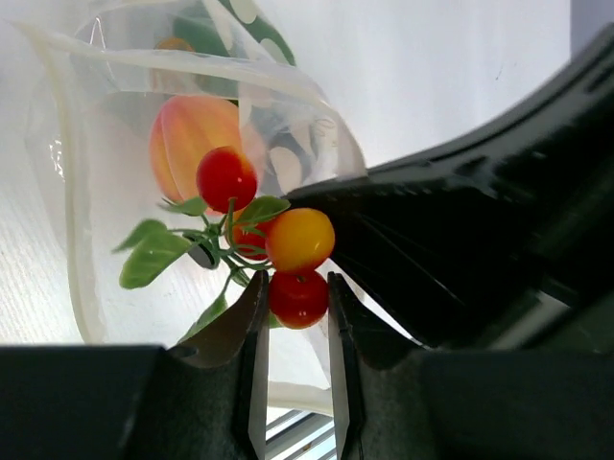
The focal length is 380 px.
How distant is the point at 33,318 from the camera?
0.271 meters

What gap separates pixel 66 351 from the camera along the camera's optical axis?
0.033 metres

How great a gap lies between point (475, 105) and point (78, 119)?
17.09 inches

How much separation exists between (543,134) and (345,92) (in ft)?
0.986

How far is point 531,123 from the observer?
105 millimetres

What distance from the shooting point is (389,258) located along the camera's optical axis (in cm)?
13.2

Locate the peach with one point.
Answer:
[187,144]

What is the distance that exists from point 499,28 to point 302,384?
49.5cm

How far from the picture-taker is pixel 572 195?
9.1cm

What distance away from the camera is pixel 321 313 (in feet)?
0.446

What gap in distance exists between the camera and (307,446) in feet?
1.392

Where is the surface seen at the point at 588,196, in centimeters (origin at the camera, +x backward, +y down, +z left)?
(-8.7, -0.9, -6.6)

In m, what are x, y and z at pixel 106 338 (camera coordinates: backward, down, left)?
(-0.299, 0.085, 0.163)

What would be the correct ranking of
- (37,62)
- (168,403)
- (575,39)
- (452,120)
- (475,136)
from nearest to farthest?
1. (168,403)
2. (475,136)
3. (37,62)
4. (452,120)
5. (575,39)

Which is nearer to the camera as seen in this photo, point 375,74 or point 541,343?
point 541,343

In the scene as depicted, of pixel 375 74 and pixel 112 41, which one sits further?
pixel 375 74

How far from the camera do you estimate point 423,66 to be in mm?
415

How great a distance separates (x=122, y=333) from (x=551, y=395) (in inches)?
13.01
